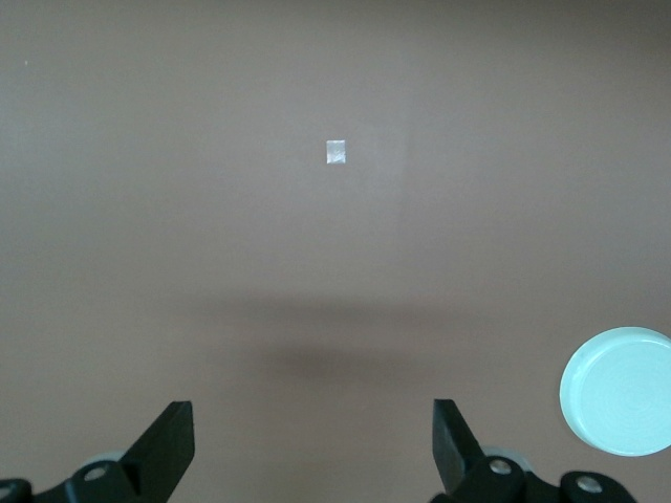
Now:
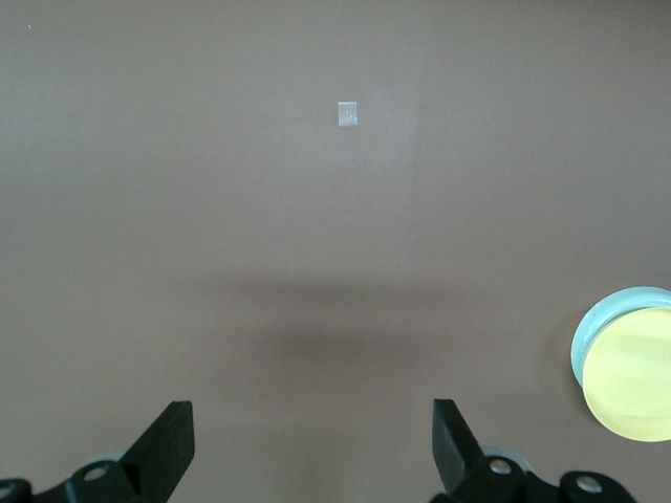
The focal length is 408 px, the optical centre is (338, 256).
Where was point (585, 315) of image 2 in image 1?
[576, 351]
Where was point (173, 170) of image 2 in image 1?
[163, 206]
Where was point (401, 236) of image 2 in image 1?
[389, 272]
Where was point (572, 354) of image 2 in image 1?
[563, 387]
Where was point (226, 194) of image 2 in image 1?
[216, 230]
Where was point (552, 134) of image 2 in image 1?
[537, 172]
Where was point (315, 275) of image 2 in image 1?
[303, 311]
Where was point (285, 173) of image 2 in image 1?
[274, 209]
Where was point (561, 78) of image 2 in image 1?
[544, 117]
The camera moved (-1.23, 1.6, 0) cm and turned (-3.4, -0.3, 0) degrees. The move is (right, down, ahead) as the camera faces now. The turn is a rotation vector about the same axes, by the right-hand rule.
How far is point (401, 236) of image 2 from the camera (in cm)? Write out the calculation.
Match in image 1: (389, 272)
Lens distortion: small
With the camera's turn undone = (389, 272) rotated by (3.4, 0.3, 0) degrees = (391, 248)
Shift in y = 248 - 236 = 12 px
Pixels from centre = 248 - 256 = -8 px
Depth = (focal length * move down - pixels from centre * move ahead) / shift = (408 * 1.6 - (-8) * 0) / 12 = (652.8 - 0) / 12 = 652.8 / 12 = 54.4 cm
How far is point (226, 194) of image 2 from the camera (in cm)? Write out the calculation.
Match in image 1: (216, 230)
Lens distortion: small
With the camera's turn undone = (216, 230) rotated by (3.4, 0.3, 0) degrees = (218, 206)
Shift in y = 206 - 194 = 12 px
Pixels from centre = 206 - 256 = -50 px
Depth = (focal length * move down - pixels from centre * move ahead) / shift = (408 * 1.6 - (-50) * 0) / 12 = (652.8 - 0) / 12 = 652.8 / 12 = 54.4 cm
